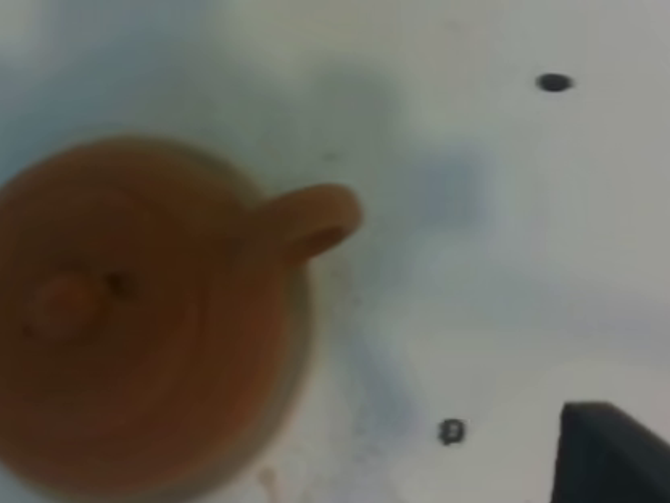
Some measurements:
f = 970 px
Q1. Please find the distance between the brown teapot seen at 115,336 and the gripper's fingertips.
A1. 11.1 centimetres

